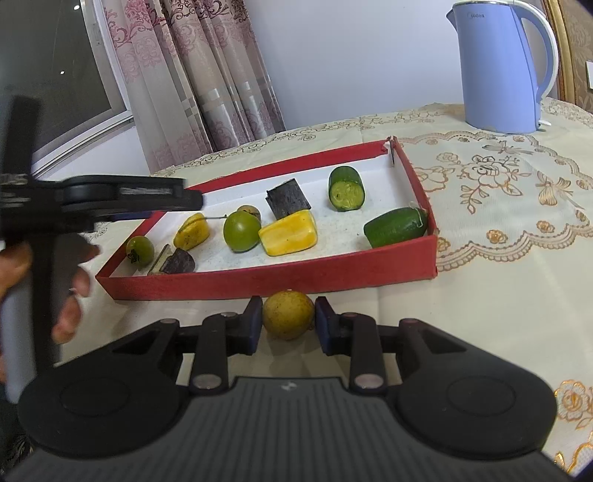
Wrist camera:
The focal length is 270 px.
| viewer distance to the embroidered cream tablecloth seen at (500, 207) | 193mm |
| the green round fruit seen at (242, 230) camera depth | 243mm |
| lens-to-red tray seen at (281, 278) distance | 177mm |
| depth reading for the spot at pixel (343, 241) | 223mm |
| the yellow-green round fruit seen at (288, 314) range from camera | 131mm |
